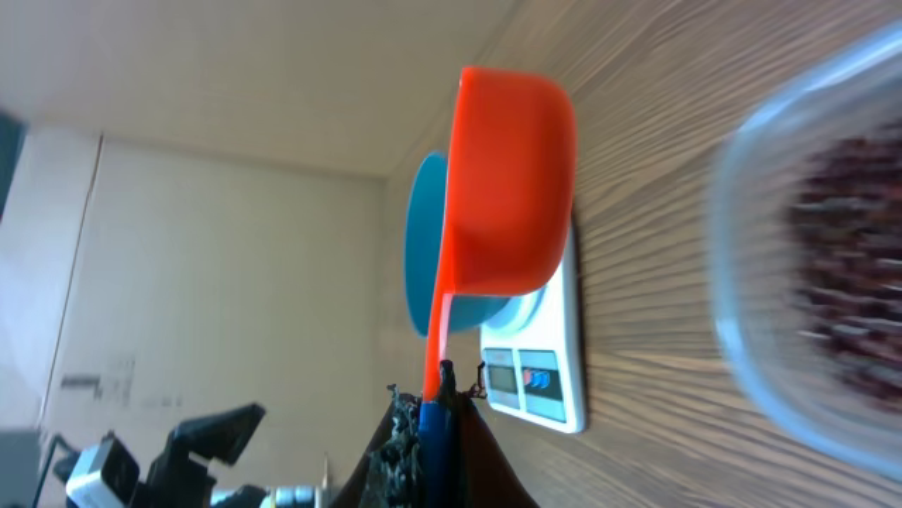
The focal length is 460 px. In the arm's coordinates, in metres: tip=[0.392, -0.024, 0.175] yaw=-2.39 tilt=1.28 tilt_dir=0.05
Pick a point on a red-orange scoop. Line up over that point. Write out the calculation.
Red-orange scoop: pixel (512, 154)
Spot straight below the gripper: (812, 405)
Gap right in the image ≈ 0.010 m (measured parallel to the ground, though from here the point appears left of the landing spot)
Gap up in the image ≈ 0.058 m
Image right, in the arm's axes = (cos(yaw), sin(yaw)) = (cos(-2.39), sin(-2.39)) = (-0.731, -0.683)
Image up, in the arm's axes = (-sin(yaw), cos(yaw)) = (0.683, -0.731)
Move = gap right × image right + gap up × image up = 0.010 × (-0.731, -0.683) + 0.058 × (0.683, -0.731) = (0.032, -0.049) m
Goal = tip + move = (0.392, -0.024) + (0.032, -0.049) = (0.424, -0.073) m
Distance to move = √(0.032² + (-0.049)²) = 0.059 m
Lined up to begin with (within 0.02 m)? 0.059 ≥ 0.02, so no
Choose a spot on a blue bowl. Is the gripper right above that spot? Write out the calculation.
Blue bowl: pixel (474, 309)
Spot straight below the gripper: (812, 405)
Gap right in the image ≈ -0.218 m
Gap up in the image ≈ 0.052 m
Image right, in the arm's axes = (cos(yaw), sin(yaw)) = (cos(-2.39), sin(-2.39)) = (-0.731, -0.683)
Image up, in the arm's axes = (-sin(yaw), cos(yaw)) = (0.683, -0.731)
Move = gap right × image right + gap up × image up = -0.218 × (-0.731, -0.683) + 0.052 × (0.683, -0.731) = (0.195, 0.111) m
Goal = tip + move = (0.392, -0.024) + (0.195, 0.111) = (0.587, 0.087) m
Distance to move = √(0.195² + 0.111²) = 0.224 m
Lined up (within 0.02 m)? 0.224 ≥ 0.02, so no
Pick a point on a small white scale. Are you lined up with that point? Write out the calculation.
Small white scale: pixel (530, 333)
Spot straight below the gripper: (812, 405)
Gap right in the image ≈ -0.245 m
Gap up in the image ≈ 0.038 m
Image right, in the arm's axes = (cos(yaw), sin(yaw)) = (cos(-2.39), sin(-2.39)) = (-0.731, -0.683)
Image up, in the arm's axes = (-sin(yaw), cos(yaw)) = (0.683, -0.731)
Move = gap right × image right + gap up × image up = -0.245 × (-0.731, -0.683) + 0.038 × (0.683, -0.731) = (0.205, 0.140) m
Goal = tip + move = (0.392, -0.024) + (0.205, 0.140) = (0.597, 0.116) m
Distance to move = √(0.205² + 0.140²) = 0.248 m
Lined up (within 0.02 m)? 0.248 ≥ 0.02, so no
